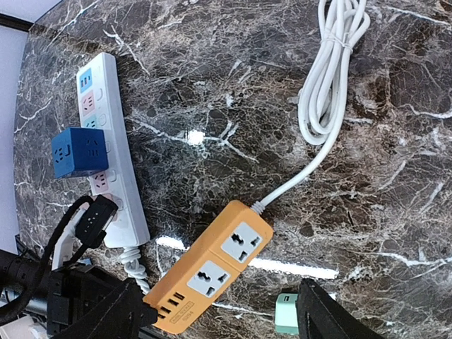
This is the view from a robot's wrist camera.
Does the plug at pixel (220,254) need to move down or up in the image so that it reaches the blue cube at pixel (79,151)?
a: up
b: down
a: up

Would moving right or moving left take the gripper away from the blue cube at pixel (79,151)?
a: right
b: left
a: right

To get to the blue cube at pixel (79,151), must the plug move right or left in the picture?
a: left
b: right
a: left

